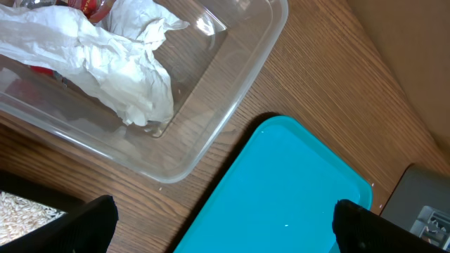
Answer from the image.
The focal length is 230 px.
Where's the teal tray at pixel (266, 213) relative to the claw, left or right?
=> right
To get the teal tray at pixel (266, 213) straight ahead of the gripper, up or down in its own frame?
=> down
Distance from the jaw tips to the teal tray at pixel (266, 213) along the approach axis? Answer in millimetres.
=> 183 millimetres
